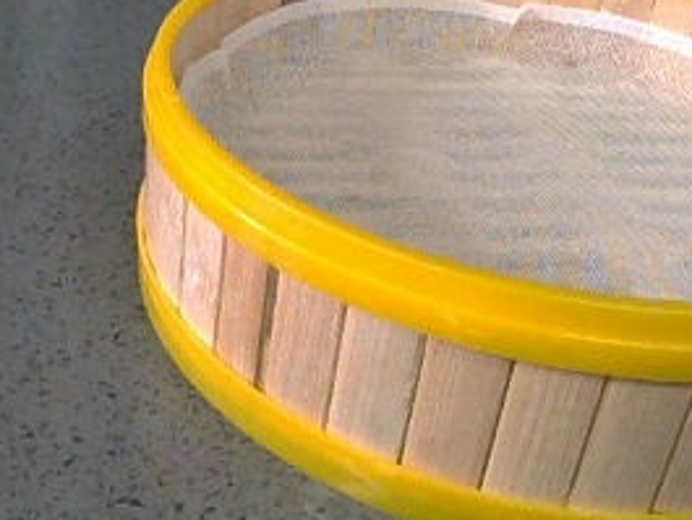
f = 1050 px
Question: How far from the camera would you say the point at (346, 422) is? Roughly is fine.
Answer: The point at (346, 422) lies at roughly 0.23 meters from the camera.

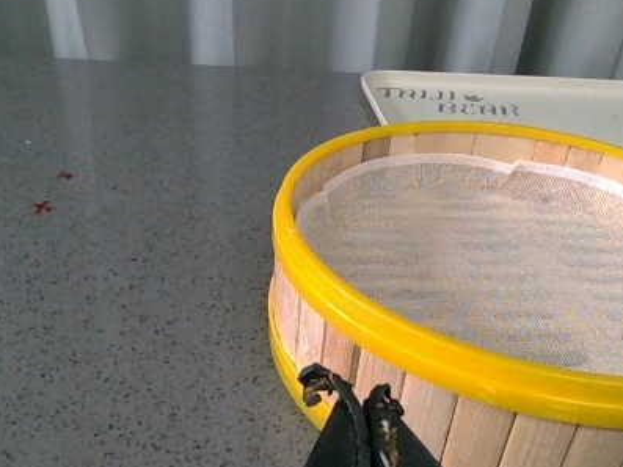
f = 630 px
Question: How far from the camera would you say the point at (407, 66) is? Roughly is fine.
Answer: The point at (407, 66) lies at roughly 0.72 meters from the camera.

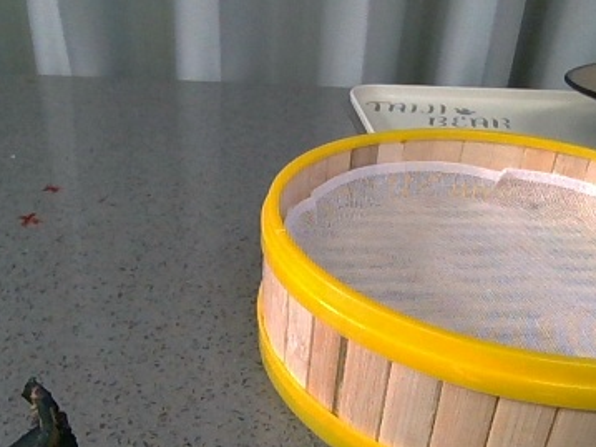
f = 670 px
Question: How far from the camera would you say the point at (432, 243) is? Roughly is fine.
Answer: The point at (432, 243) lies at roughly 0.34 meters from the camera.

